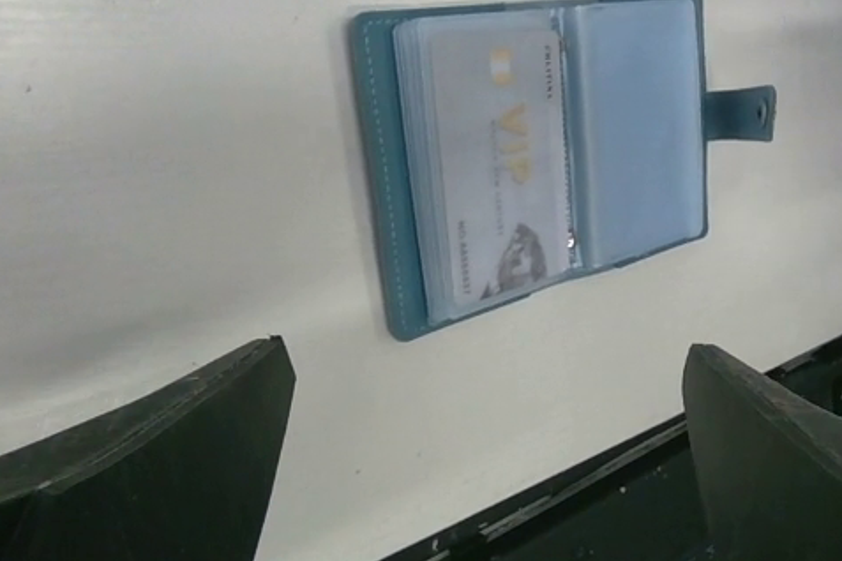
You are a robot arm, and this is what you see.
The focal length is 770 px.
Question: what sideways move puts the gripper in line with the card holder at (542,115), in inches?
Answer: That's 0.5 in to the right.

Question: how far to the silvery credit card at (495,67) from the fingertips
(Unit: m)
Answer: I estimate 0.127 m.

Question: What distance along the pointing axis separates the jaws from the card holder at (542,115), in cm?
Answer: 12.6 cm more.

